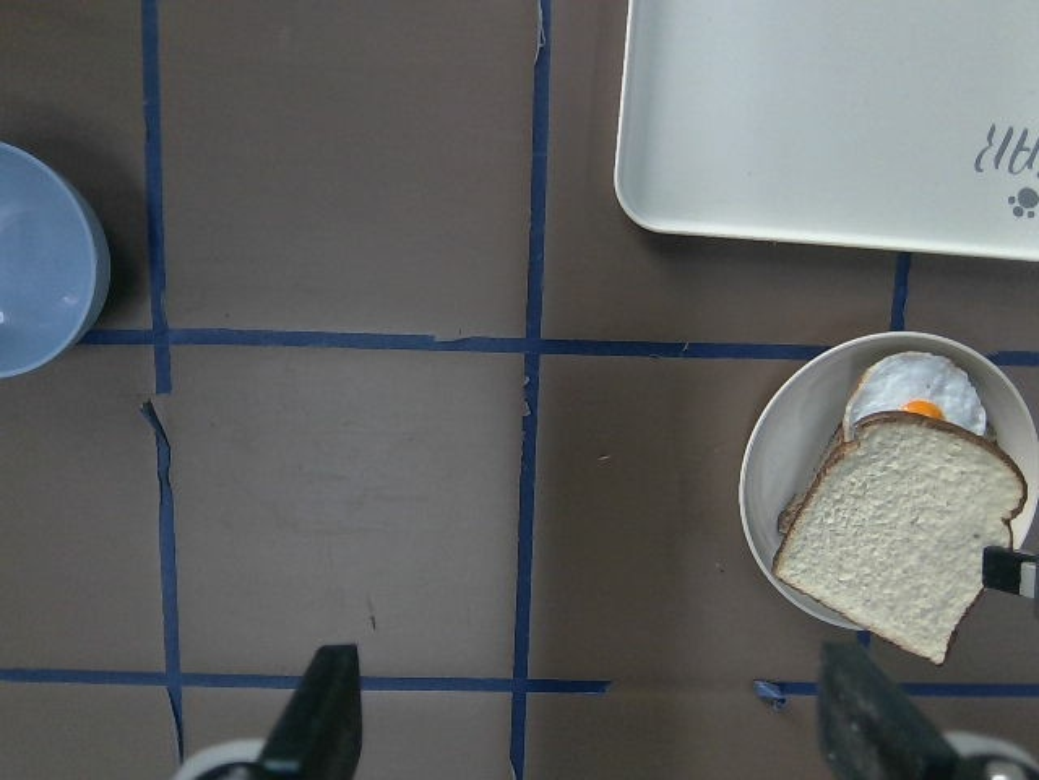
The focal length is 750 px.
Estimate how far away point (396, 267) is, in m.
0.481
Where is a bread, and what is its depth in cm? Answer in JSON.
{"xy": [900, 512], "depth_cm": 47.2}
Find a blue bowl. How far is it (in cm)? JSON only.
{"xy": [52, 239], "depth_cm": 46.7}
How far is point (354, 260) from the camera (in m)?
0.480
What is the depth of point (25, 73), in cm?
45.9
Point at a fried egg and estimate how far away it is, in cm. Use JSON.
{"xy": [921, 382], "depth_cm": 47.8}
